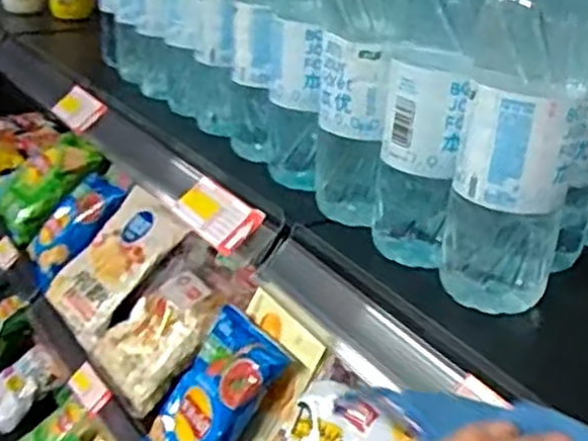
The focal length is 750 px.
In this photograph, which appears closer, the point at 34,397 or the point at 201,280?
the point at 201,280

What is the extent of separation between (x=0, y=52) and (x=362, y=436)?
70.5 cm

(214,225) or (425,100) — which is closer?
(425,100)

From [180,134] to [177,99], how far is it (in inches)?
1.30

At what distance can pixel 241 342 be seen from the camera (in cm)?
82.4

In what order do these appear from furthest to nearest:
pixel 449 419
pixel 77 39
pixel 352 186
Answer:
1. pixel 77 39
2. pixel 352 186
3. pixel 449 419

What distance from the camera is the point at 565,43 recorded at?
1.211 feet

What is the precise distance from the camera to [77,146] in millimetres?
1369

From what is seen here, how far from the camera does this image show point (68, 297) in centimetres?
108.9

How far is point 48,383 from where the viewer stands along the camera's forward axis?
170.3cm

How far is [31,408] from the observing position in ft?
5.602

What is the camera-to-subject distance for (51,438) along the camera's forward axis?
1.556m

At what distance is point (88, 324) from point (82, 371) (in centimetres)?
7.2

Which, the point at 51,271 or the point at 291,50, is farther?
the point at 51,271

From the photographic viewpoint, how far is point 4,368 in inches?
69.73

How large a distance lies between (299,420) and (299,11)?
395 millimetres

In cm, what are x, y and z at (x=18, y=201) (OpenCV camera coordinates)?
(-48.3, -3.2, 134.1)

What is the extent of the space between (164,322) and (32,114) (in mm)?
1025

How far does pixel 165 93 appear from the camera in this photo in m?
0.753

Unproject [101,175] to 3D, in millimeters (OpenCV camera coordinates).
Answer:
(-322, -75, 1276)

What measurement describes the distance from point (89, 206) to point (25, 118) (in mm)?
693

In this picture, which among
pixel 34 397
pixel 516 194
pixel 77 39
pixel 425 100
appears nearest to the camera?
pixel 516 194

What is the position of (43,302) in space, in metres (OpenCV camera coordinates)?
(-0.378, 0.125, 1.146)
